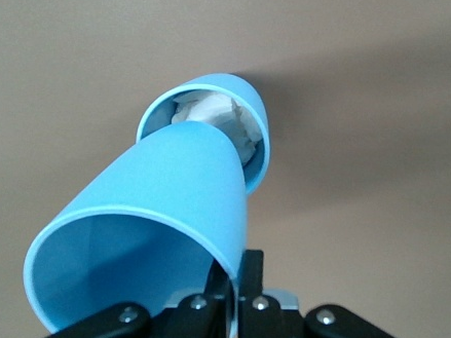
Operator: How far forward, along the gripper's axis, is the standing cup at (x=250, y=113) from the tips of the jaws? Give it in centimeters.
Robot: 11.1 centimetres
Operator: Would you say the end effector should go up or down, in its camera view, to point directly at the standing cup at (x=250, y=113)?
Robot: Up
